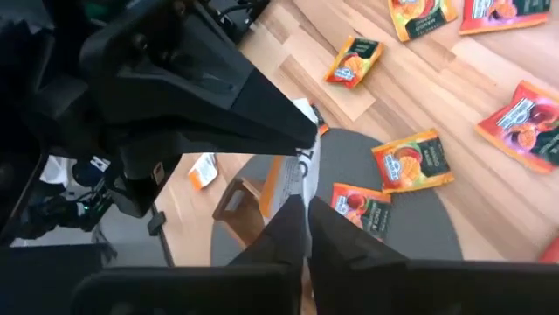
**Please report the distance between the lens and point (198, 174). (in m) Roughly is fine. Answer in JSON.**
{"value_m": 0.55}

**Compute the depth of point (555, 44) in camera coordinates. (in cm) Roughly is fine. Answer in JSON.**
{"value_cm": 28}

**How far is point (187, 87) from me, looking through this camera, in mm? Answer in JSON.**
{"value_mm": 98}

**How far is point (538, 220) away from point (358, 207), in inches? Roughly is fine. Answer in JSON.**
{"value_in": 7}

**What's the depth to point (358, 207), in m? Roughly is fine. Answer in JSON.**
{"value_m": 0.35}

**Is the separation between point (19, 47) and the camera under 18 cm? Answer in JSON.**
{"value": true}

